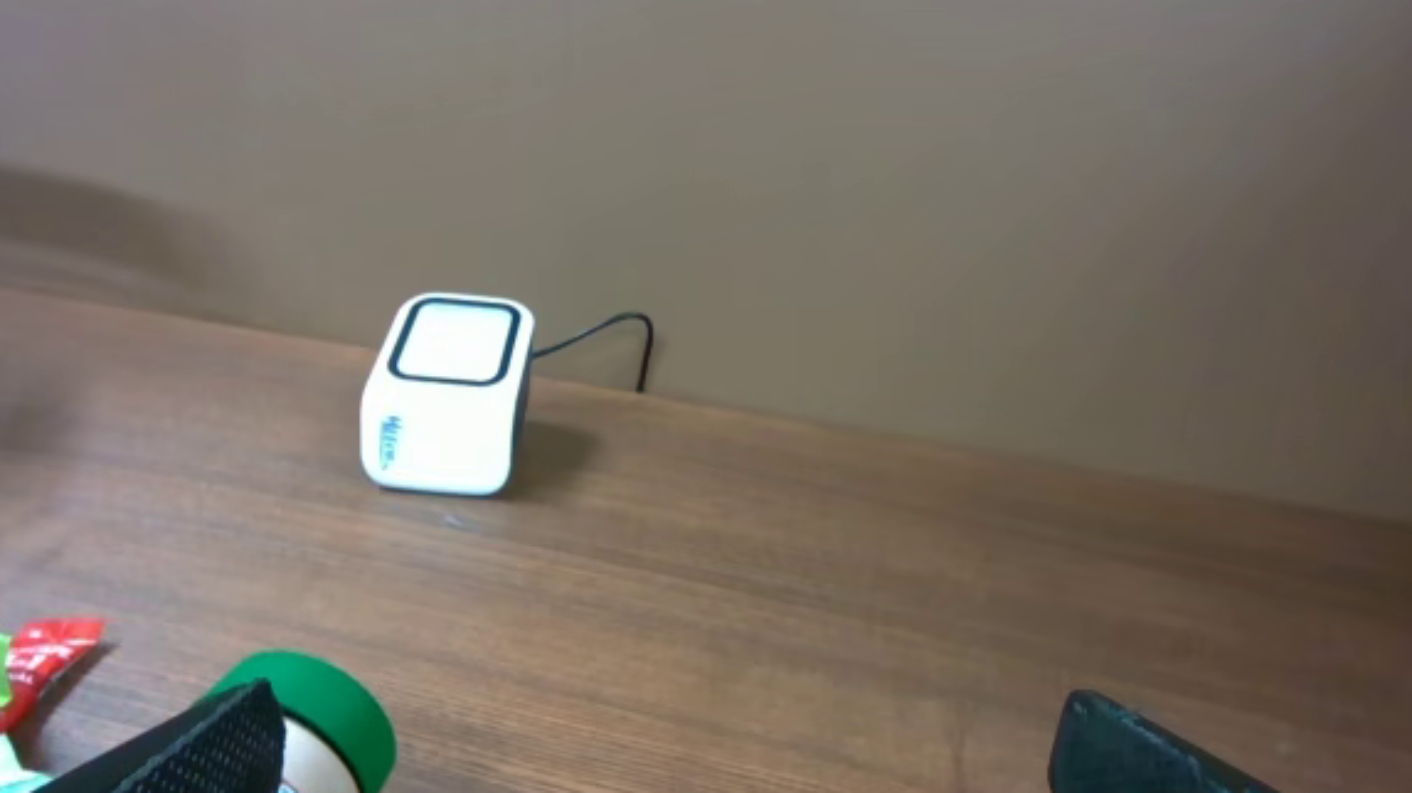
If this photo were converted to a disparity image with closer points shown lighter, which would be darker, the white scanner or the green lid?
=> The white scanner
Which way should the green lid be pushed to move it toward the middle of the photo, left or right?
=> Right
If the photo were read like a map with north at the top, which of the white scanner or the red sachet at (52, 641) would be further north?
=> The white scanner
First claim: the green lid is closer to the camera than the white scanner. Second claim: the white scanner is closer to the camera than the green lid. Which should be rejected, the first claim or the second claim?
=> The second claim
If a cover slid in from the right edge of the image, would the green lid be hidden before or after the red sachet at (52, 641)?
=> Before
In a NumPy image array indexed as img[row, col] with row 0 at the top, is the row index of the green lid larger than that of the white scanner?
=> Yes
